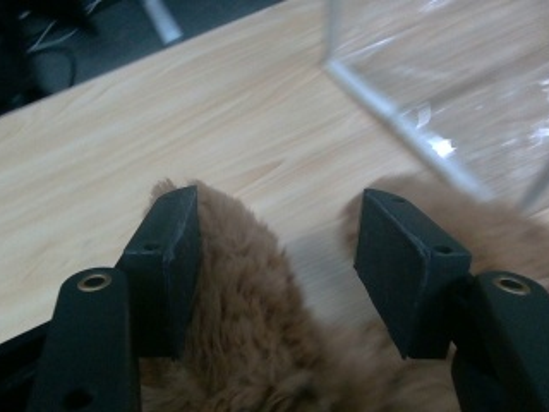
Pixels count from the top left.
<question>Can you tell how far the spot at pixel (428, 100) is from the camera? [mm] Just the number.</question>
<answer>301</answer>
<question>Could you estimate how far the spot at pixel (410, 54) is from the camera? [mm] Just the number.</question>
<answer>332</answer>
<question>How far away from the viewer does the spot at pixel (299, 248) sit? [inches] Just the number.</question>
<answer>9.6</answer>
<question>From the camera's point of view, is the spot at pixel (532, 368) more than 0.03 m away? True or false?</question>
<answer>True</answer>
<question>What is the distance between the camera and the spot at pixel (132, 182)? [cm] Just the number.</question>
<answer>28.7</answer>
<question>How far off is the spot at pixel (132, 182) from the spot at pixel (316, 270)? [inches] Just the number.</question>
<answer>6.2</answer>
